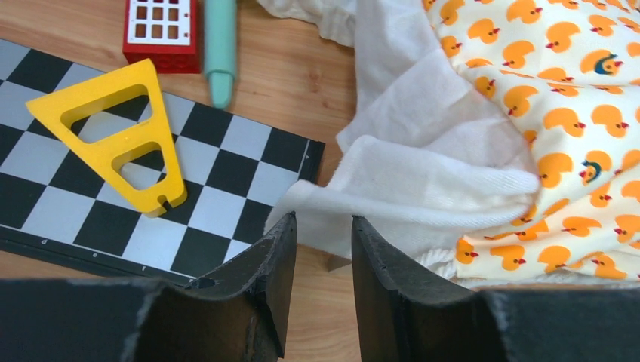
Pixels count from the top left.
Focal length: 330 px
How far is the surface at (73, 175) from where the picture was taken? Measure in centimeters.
24.8
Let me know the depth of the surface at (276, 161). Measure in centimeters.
28.7
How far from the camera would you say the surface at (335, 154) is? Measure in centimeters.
34.3
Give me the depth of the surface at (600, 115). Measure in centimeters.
14.2
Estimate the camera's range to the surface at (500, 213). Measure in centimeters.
13.9
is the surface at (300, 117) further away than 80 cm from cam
no
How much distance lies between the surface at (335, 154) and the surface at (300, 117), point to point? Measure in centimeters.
5.5
